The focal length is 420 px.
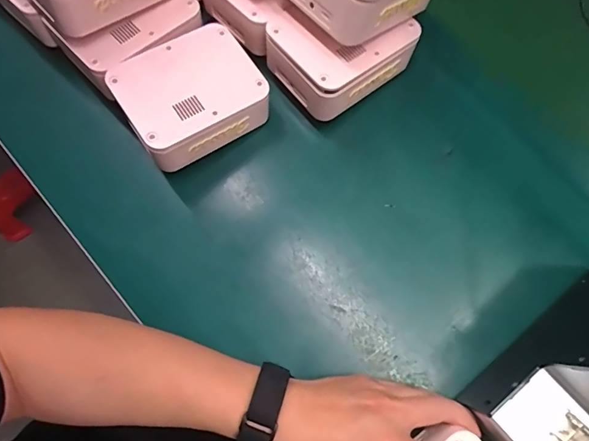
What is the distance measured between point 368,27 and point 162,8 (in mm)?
206

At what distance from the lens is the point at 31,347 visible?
0.30 meters

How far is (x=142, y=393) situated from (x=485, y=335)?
0.29 metres

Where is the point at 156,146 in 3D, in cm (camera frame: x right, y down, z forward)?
(-12.2, -6.4, 37.9)

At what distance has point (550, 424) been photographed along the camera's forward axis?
27.8cm

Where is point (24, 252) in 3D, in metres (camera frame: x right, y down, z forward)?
(-0.958, 0.120, 1.505)

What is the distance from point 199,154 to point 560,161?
365mm

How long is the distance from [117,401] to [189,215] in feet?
0.76

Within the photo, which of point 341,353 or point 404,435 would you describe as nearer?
point 404,435

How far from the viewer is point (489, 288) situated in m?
0.39

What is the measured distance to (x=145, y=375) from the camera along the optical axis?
0.984 ft

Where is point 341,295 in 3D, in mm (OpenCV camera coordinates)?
(45, 72, 392)

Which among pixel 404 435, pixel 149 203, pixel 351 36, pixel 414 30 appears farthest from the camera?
pixel 149 203

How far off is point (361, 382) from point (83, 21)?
39.2 cm

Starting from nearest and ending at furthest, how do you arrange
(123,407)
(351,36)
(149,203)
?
(123,407) < (351,36) < (149,203)

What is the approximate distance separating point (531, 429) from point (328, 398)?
0.470 ft

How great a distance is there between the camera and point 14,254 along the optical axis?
1.49m

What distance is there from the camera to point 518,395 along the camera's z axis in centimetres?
28.6

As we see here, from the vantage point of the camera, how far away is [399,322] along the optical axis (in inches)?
15.07

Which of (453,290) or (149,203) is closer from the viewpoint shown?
(453,290)

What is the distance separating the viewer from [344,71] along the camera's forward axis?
393 mm

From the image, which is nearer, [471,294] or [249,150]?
[471,294]

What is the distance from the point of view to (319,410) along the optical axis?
296mm
